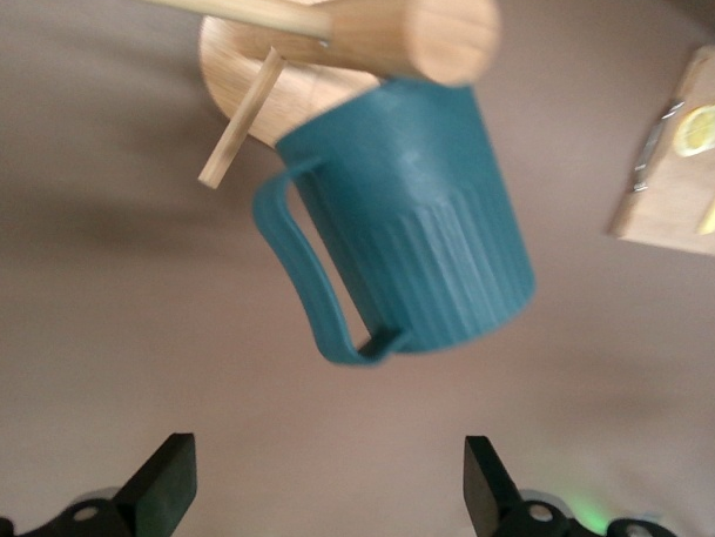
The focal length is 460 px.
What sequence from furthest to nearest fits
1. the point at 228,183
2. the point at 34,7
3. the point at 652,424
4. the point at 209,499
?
1. the point at 652,424
2. the point at 209,499
3. the point at 228,183
4. the point at 34,7

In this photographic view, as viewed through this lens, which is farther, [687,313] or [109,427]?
[687,313]

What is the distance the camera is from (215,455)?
1.687ft

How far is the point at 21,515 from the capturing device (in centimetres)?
45.4

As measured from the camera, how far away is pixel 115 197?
1.190 feet

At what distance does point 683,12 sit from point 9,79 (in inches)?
25.05

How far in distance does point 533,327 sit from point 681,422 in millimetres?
608

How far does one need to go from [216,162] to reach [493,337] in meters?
0.48

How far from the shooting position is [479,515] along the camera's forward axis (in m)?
0.13

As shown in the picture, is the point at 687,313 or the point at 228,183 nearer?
the point at 228,183

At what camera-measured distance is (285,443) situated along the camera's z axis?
1.795ft

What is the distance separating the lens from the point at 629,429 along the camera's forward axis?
0.88 metres

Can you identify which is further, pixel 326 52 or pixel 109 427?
pixel 109 427

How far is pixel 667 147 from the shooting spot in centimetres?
55.1

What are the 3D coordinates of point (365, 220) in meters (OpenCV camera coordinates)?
(0.003, -0.017, 0.163)

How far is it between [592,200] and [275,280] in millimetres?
404

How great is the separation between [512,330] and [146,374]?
451mm

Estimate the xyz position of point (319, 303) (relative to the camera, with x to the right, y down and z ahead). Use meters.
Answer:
(-0.013, 0.012, 0.161)

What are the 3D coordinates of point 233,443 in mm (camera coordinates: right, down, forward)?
(-142, 200, 516)

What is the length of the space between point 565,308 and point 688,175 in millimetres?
231

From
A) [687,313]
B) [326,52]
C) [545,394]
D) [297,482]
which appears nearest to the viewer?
[326,52]

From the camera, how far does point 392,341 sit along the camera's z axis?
170 mm

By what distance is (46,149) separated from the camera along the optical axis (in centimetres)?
33.1
